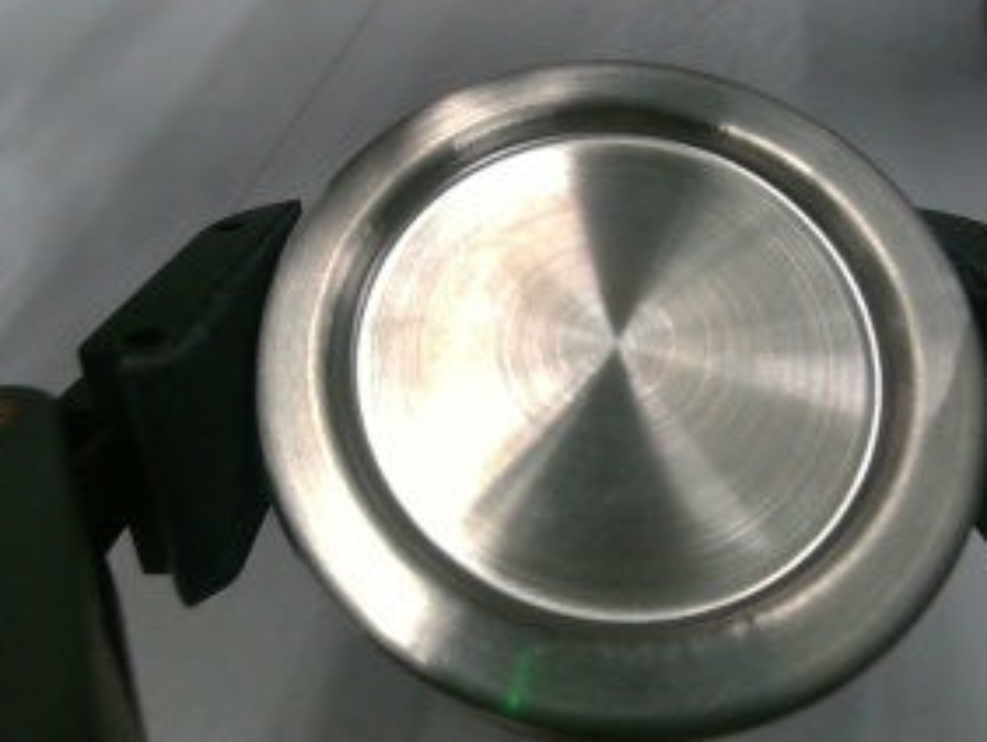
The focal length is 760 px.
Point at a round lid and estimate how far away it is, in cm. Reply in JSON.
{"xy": [624, 365], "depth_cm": 7.6}
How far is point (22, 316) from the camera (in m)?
0.142
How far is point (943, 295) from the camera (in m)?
0.077
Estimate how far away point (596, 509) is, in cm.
7.1
